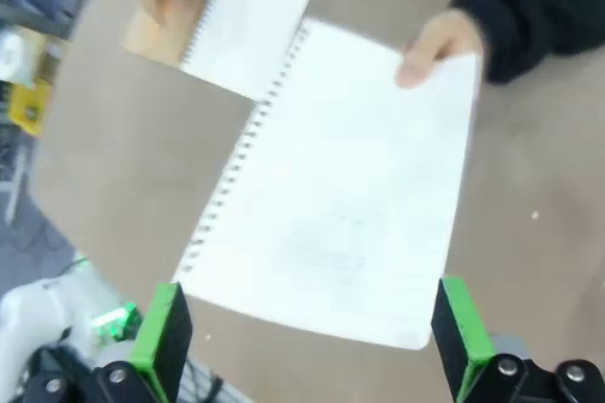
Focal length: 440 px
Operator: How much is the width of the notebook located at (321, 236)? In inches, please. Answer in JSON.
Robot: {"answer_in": 5.3}
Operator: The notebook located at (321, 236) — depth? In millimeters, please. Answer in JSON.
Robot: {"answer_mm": 230}
